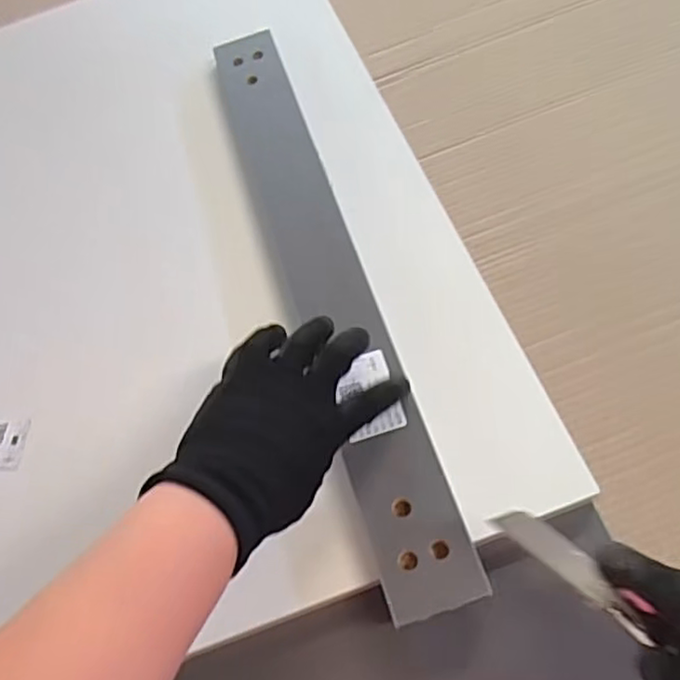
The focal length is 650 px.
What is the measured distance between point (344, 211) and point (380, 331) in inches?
4.40

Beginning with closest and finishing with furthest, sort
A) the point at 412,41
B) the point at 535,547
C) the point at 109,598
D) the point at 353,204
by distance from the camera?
the point at 109,598 → the point at 535,547 → the point at 353,204 → the point at 412,41

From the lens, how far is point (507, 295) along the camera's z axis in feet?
1.806

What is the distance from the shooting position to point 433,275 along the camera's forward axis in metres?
0.493

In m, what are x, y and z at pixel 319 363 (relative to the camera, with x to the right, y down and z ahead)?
(-0.013, 0.014, 0.394)

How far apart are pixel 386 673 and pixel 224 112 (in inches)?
19.03

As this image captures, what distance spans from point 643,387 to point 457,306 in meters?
0.156

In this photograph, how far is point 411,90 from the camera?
635 mm

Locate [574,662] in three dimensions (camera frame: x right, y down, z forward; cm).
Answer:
(14.3, 19.7, 39.5)

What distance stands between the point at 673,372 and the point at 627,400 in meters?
0.041

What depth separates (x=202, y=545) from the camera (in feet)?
0.906

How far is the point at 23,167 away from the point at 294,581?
1.741 ft

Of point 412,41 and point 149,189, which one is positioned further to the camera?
point 149,189

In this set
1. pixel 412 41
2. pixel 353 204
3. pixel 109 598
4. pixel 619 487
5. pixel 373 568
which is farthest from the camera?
pixel 412 41

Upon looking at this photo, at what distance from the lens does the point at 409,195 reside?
1.737 ft

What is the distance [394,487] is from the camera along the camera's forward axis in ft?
1.373

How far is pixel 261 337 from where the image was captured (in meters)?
0.406

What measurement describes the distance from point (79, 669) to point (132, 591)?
1.28 inches

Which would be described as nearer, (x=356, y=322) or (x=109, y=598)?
(x=109, y=598)

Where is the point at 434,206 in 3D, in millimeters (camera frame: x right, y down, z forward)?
(77, -109, 526)

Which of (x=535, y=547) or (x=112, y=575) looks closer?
(x=112, y=575)

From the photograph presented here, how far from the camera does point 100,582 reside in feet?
0.808

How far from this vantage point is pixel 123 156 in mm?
740
